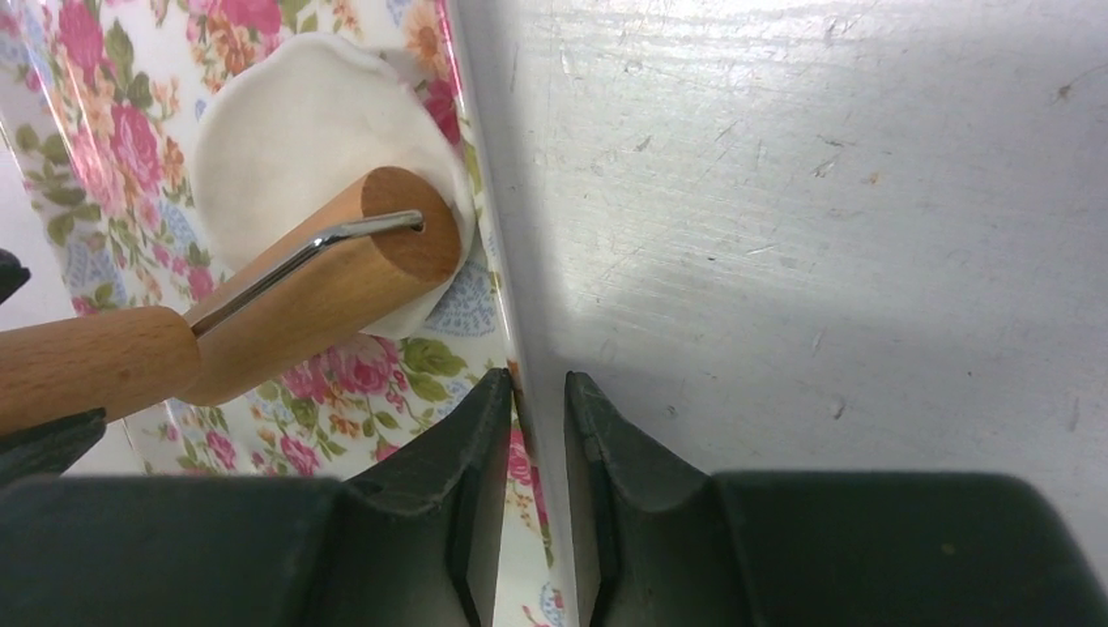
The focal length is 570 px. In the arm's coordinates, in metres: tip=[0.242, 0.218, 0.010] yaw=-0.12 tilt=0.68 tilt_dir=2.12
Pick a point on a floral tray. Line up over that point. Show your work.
Floral tray: at (116, 65)
Going straight down, the gripper lands at: (548, 373)
Gap right in the image ≈ -0.168 m
Gap up in the image ≈ 0.082 m
Image right, in the arm's axes = (cos(yaw), sin(yaw)) = (cos(-0.12), sin(-0.12)) = (0.993, -0.120)
Image up, in the arm's axes = (-sin(yaw), cos(yaw)) = (0.120, 0.993)
Move = gap right · image right + gap up · image up = -0.168 · (0.993, -0.120) + 0.082 · (0.120, 0.993) = (-0.157, 0.102) m
Goal = tip + move = (0.242, 0.218) + (-0.157, 0.102) = (0.085, 0.320) m
Length of the move = √((-0.157)² + 0.102²) = 0.187 m
Lined up already (within 0.02 m)? 0.187 ≥ 0.02, so no
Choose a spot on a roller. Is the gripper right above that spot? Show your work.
Roller: at (371, 254)
Going straight down, the gripper lands at: (548, 373)
Gap right in the image ≈ -0.027 m
Gap up in the image ≈ 0.038 m
Image right, in the arm's axes = (cos(yaw), sin(yaw)) = (cos(-0.12), sin(-0.12)) = (0.993, -0.120)
Image up, in the arm's axes = (-sin(yaw), cos(yaw)) = (0.120, 0.993)
Move = gap right · image right + gap up · image up = -0.027 · (0.993, -0.120) + 0.038 · (0.120, 0.993) = (-0.022, 0.041) m
Goal = tip + move = (0.242, 0.218) + (-0.022, 0.041) = (0.220, 0.259) m
Length of the move = √((-0.022)² + 0.041²) = 0.047 m
Lined up (within 0.02 m)? 0.047 ≥ 0.02, so no
